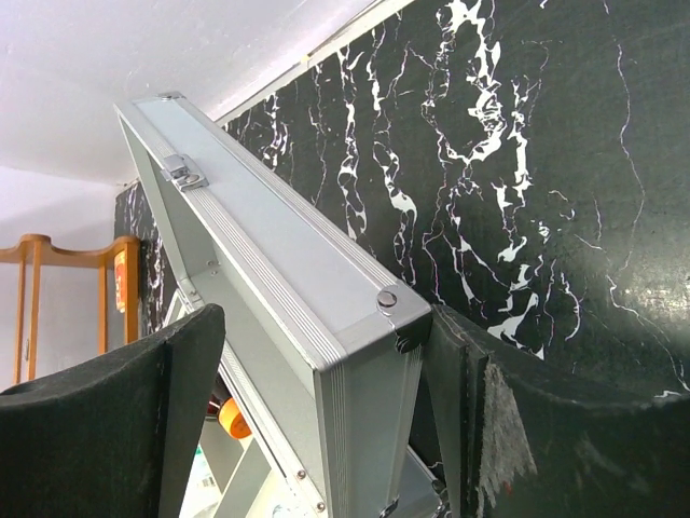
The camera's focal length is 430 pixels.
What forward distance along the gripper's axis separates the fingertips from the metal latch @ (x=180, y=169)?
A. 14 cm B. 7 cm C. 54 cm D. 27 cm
B

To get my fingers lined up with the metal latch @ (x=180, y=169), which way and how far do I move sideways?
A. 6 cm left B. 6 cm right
A

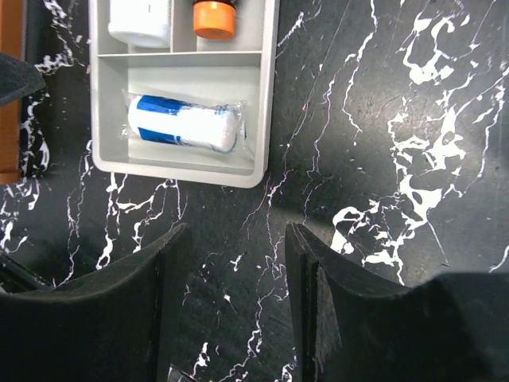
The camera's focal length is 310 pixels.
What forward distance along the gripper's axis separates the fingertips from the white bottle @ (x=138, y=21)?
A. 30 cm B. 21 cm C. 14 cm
C

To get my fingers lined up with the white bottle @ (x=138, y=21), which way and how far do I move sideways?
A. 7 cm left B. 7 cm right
A

